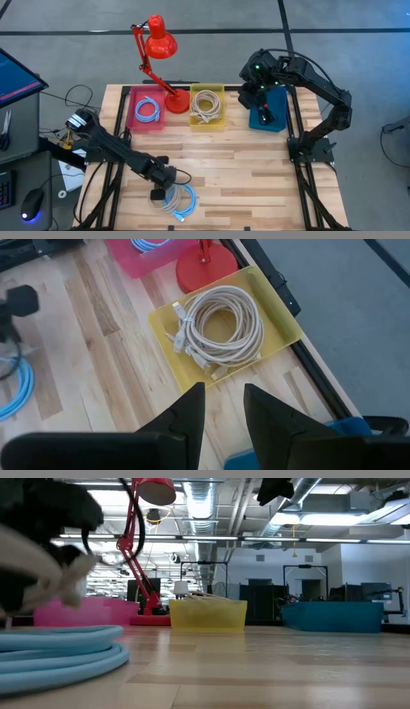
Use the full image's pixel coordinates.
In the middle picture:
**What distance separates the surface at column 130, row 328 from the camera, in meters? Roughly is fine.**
0.48 m

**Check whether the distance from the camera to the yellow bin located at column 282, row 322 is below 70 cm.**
yes

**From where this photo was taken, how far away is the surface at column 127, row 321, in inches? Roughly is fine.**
19 in

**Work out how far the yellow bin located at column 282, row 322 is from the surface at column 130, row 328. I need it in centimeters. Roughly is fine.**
34 cm

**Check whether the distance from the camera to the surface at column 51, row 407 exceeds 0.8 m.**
no

